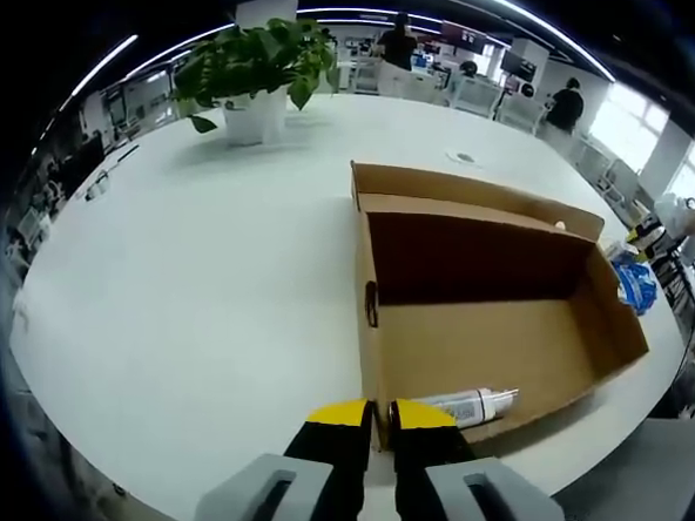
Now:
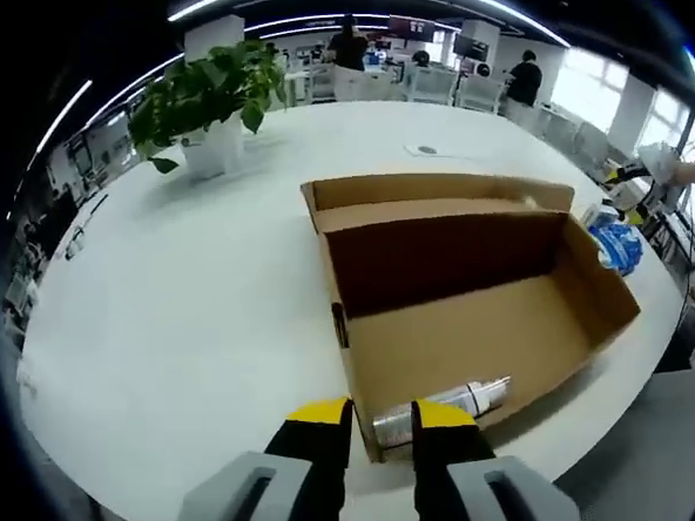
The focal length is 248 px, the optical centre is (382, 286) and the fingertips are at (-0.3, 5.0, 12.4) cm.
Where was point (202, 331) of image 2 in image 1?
[218, 293]
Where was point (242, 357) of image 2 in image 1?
[257, 326]
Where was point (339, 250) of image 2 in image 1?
[379, 232]
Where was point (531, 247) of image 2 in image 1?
[555, 269]
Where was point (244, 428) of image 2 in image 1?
[250, 400]
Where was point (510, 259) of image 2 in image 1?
[534, 278]
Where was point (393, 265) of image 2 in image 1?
[427, 259]
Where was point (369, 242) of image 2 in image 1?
[408, 230]
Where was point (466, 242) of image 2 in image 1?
[498, 251]
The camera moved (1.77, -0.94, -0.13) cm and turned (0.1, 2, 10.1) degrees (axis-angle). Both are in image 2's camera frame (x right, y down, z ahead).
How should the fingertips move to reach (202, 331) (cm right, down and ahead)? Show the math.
Same point in image 1: (218, 293)
Lens distortion: too large to triangulate
Depth by eye ≈ 21.2 cm
Right of the camera ≈ -19.4 cm
Down from the camera ≈ 4.9 cm
From the fingertips = (right, down, depth) - fingertips = (-19.4, 4.9, 21.2) - (-0.3, 5.0, 12.4) = (-19.1, -0.1, 8.8) cm
Is that point where the fingertips would close? no
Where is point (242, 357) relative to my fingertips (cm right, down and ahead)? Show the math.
Same point in image 1: (257, 326)
Lens distortion: too large to triangulate
Depth by eye ≈ 20.2 cm
Right of the camera ≈ -13.4 cm
Down from the camera ≈ 6.8 cm
From the fingertips = (right, down, depth) - fingertips = (-13.4, 6.8, 20.2) - (-0.3, 5.0, 12.4) = (-13.1, 1.8, 7.8) cm
Is that point where the fingertips would close? no
